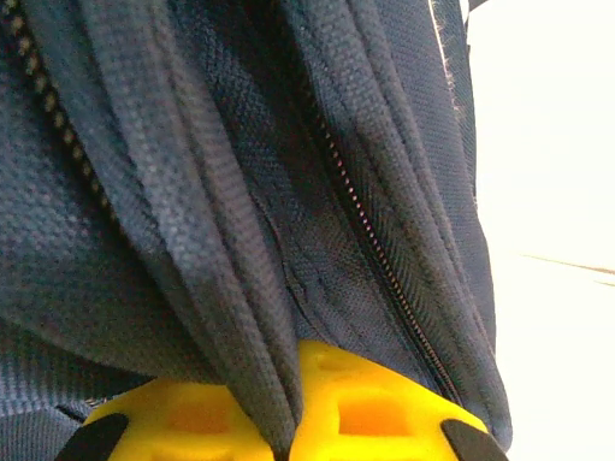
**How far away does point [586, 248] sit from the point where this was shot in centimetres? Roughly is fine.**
73 cm.

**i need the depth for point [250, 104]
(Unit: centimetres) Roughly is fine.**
6 cm.

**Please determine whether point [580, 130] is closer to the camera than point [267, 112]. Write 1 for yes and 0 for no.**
0

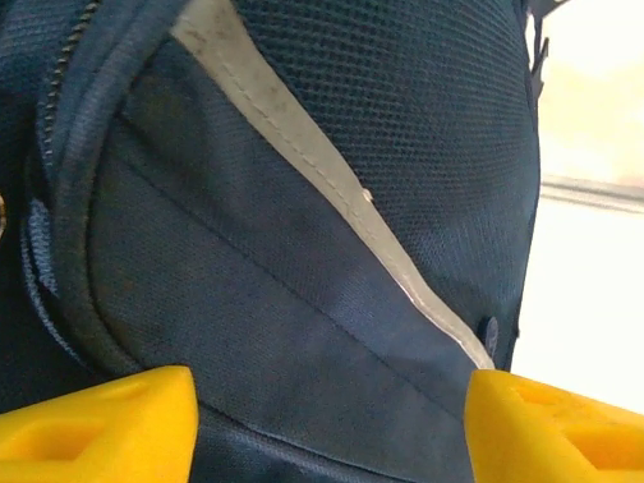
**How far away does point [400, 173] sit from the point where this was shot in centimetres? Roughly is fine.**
13 cm.

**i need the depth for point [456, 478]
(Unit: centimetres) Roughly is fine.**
19 cm.

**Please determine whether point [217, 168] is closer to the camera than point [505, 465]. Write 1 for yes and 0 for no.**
0

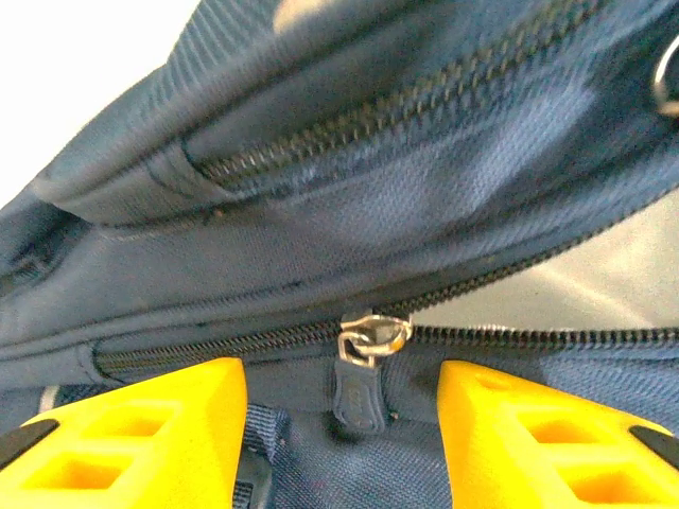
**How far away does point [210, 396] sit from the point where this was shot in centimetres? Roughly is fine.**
7 cm.

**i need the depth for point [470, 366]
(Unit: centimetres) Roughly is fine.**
9 cm.

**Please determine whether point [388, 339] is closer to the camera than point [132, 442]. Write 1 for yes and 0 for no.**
0

